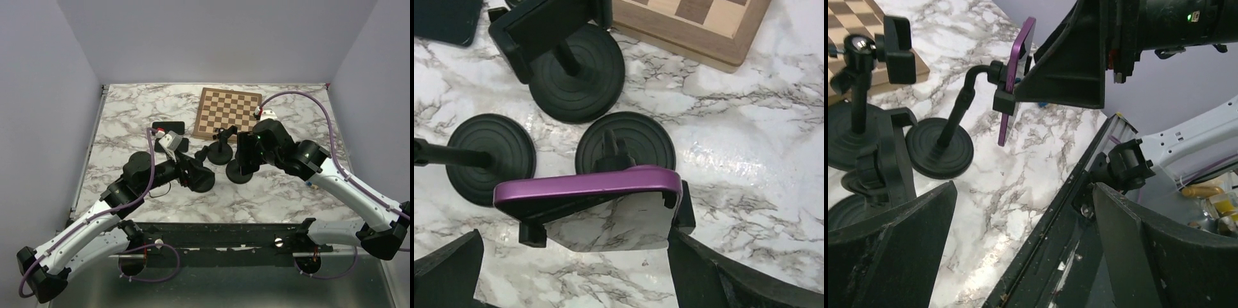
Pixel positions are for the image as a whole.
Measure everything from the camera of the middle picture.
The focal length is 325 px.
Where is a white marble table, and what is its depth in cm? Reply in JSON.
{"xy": [782, 162], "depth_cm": 34.3}
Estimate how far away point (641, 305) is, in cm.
37.5
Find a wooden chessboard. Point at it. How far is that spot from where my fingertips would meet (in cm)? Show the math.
Where the fingertips would meet: pixel (573, 239), depth ≈ 14.9 cm
Wooden chessboard: pixel (700, 23), depth ≈ 32.6 cm
Ahead = object depth - fingertip depth = 32.6 - 14.9 = 17.7 cm
Right of the fingertips ≈ 12.2 cm
Down from the fingertips ≈ -19.6 cm
Straight-line distance = √(ahead² + right² + down²) = √(17.7² + 12.2² + (-19.6)²) = 29.1 cm
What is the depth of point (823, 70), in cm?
33.2
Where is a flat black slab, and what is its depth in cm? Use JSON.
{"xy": [425, 15], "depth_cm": 39.5}
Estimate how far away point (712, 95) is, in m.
0.351
